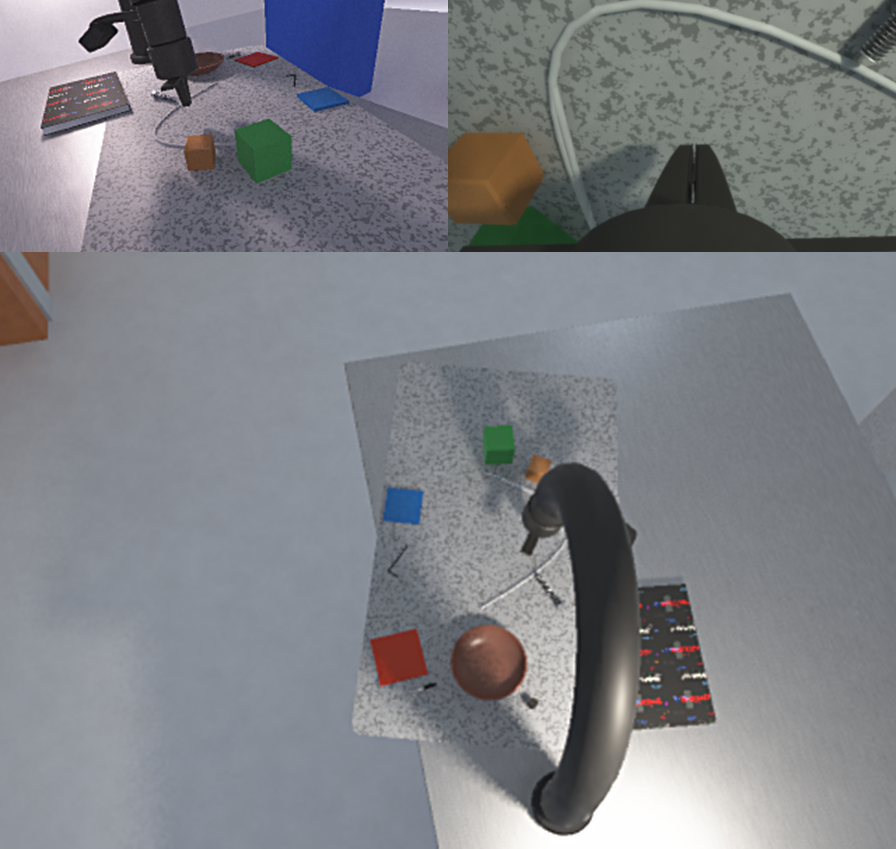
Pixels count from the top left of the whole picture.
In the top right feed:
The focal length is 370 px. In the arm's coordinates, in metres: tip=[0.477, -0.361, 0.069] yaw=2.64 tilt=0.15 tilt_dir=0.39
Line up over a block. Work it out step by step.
Block: at (491, 178)
Where the gripper would land: (703, 108)
Error right in the picture ≈ -0.096 m
Error up in the picture ≈ -0.021 m
Picture right, in the arm's axes = (cos(yaw), sin(yaw)) = (cos(2.64), sin(2.64)) = (-0.877, 0.481)
Picture up, in the arm's axes = (-sin(yaw), cos(yaw)) = (-0.481, -0.877)
Move = error right * picture right + error up * picture up = -0.096 * (-0.877, 0.481) + (-0.021) * (-0.481, -0.877) = (0.094, -0.028) m
Goal = tip + move = (0.477, -0.361) + (0.094, -0.028) = (0.571, -0.389) m
Length of the move = sqrt(0.094^2 + (-0.028)^2) = 0.098 m
Lined up before moving (within 0.02 m)? 0.098 >= 0.02, so no
